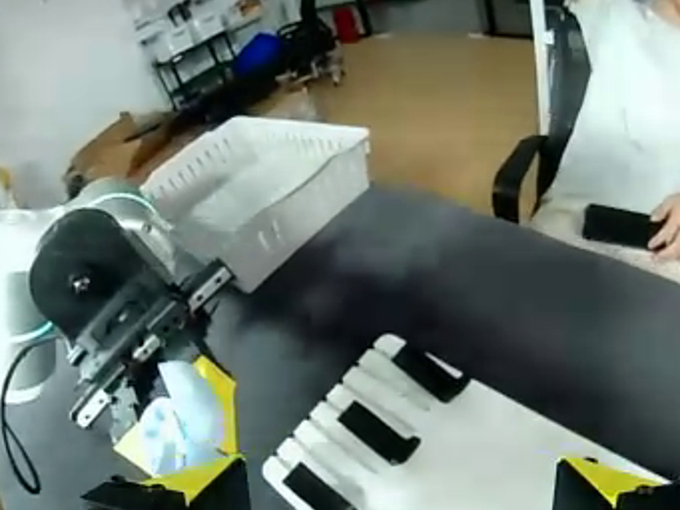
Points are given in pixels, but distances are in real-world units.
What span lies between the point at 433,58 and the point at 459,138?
1.552 metres

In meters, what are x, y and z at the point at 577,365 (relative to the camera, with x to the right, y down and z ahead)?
(0.180, 0.082, 0.278)

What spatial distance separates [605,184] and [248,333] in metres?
0.691

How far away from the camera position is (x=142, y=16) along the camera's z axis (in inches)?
139.78

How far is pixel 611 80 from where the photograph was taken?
2.280ft

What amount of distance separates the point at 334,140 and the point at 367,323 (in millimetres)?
280

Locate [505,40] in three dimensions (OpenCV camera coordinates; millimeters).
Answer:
(1382, -2014, 3284)

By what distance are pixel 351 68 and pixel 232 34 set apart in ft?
5.521

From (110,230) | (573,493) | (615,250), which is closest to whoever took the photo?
(573,493)

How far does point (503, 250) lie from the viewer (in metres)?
0.394

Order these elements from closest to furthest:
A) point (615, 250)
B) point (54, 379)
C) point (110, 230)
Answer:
point (110, 230)
point (54, 379)
point (615, 250)

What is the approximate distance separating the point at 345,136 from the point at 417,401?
1.160 feet

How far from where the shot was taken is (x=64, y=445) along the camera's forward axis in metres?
0.399

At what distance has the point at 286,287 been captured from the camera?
455 millimetres

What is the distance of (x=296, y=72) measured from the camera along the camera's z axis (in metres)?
3.538

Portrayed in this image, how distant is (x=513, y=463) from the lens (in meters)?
0.238

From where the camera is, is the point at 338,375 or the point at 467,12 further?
the point at 467,12

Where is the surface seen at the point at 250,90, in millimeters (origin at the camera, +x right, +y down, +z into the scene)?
(-695, -1225, 2933)

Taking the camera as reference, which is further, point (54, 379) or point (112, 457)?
point (54, 379)

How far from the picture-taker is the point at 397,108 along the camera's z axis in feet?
8.548

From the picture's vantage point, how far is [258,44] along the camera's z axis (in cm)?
355.6

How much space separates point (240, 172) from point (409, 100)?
7.310 feet
